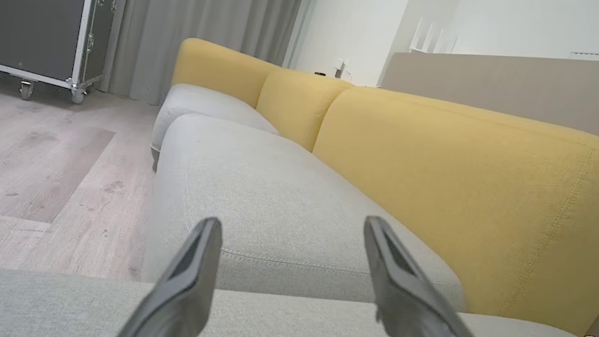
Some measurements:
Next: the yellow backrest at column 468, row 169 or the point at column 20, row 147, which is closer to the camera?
the yellow backrest at column 468, row 169
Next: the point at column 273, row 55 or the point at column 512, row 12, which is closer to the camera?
the point at column 512, row 12
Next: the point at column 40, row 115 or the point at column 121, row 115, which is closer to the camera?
the point at column 40, row 115
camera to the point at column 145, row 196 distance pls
4.5 feet
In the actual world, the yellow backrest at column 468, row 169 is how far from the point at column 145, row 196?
3.7 feet
